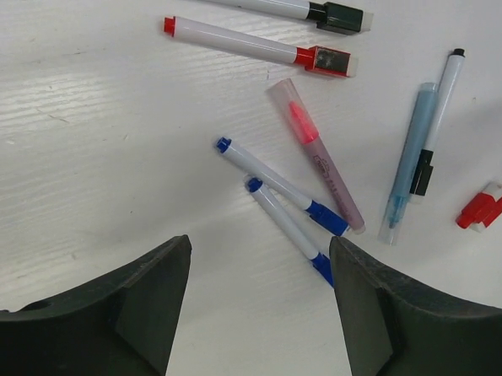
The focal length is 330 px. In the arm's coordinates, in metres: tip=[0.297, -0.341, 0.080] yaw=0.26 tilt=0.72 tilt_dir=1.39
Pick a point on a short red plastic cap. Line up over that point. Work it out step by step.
Short red plastic cap: pixel (170, 23)
Where the gripper would land: (228, 209)
Error right in the picture ≈ -0.028 m
Error up in the picture ≈ 0.101 m
Picture right, in the arm's axes = (cos(yaw), sin(yaw)) = (cos(0.26), sin(0.26)) = (0.966, 0.257)
Picture up, in the arm's axes = (-sin(yaw), cos(yaw)) = (-0.257, 0.966)
Move = error right · picture right + error up · picture up = -0.028 · (0.966, 0.257) + 0.101 · (-0.257, 0.966) = (-0.053, 0.090) m
Goal = tip + move = (0.297, -0.341) + (-0.053, 0.090) = (0.244, -0.251) m
Distance to move = √((-0.053)² + 0.090²) = 0.104 m
Already lined up (within 0.02 m)? 0.104 ≥ 0.02, so no
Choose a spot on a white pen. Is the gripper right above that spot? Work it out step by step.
White pen: pixel (231, 151)
Where the gripper would land: (228, 209)
Error right in the picture ≈ 0.002 m
Error up in the picture ≈ 0.036 m
Picture right, in the arm's axes = (cos(yaw), sin(yaw)) = (cos(0.26), sin(0.26)) = (0.966, 0.257)
Picture up, in the arm's axes = (-sin(yaw), cos(yaw)) = (-0.257, 0.966)
Move = error right · picture right + error up · picture up = 0.002 · (0.966, 0.257) + 0.036 · (-0.257, 0.966) = (-0.007, 0.035) m
Goal = tip + move = (0.297, -0.341) + (-0.007, 0.035) = (0.290, -0.306) m
Distance to move = √((-0.007)² + 0.035²) = 0.036 m
Lined up (within 0.02 m)? 0.036 ≥ 0.02, so no
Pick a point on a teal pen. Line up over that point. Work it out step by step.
Teal pen: pixel (426, 100)
Where the gripper would land: (228, 209)
Error right in the picture ≈ 0.138 m
Error up in the picture ≈ 0.067 m
Picture right, in the arm's axes = (cos(yaw), sin(yaw)) = (cos(0.26), sin(0.26)) = (0.966, 0.257)
Picture up, in the arm's axes = (-sin(yaw), cos(yaw)) = (-0.257, 0.966)
Move = error right · picture right + error up · picture up = 0.138 · (0.966, 0.257) + 0.067 · (-0.257, 0.966) = (0.116, 0.100) m
Goal = tip + move = (0.297, -0.341) + (0.116, 0.100) = (0.413, -0.241) m
Distance to move = √(0.116² + 0.100²) = 0.153 m
Already lined up (within 0.02 m)? 0.153 ≥ 0.02, so no
